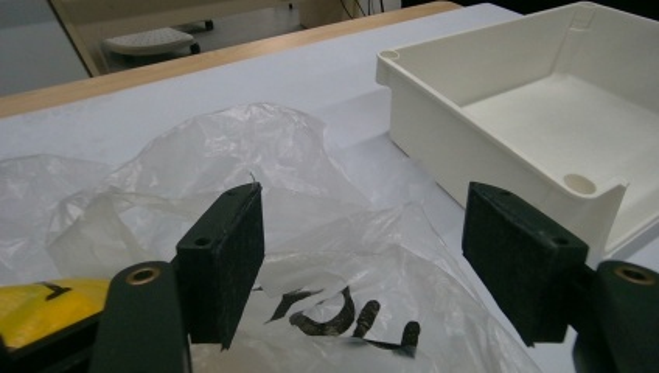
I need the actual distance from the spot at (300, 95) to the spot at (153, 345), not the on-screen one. Around 35.7 cm
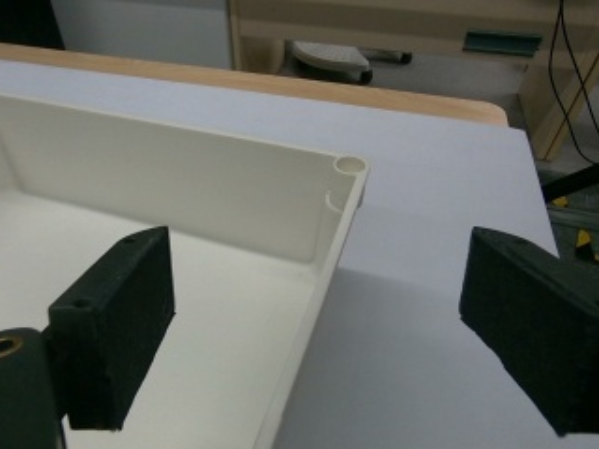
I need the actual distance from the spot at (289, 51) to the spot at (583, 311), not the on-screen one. Around 213.8 cm
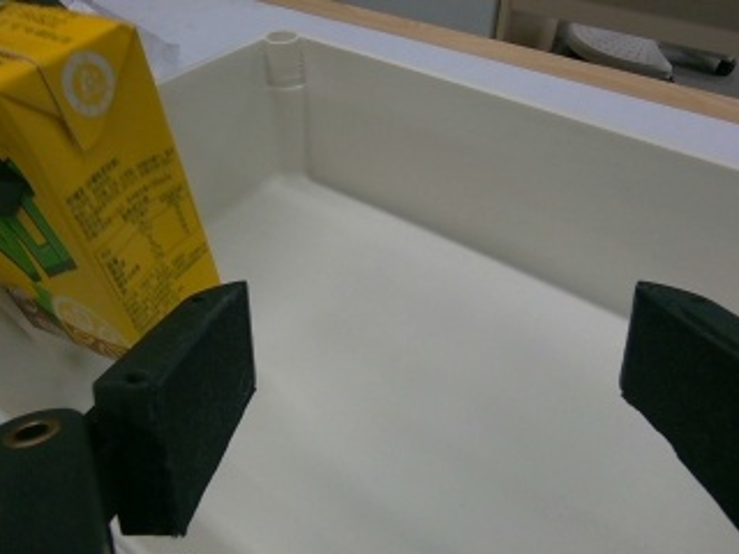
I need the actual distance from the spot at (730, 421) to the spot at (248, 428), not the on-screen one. Around 16.2 cm
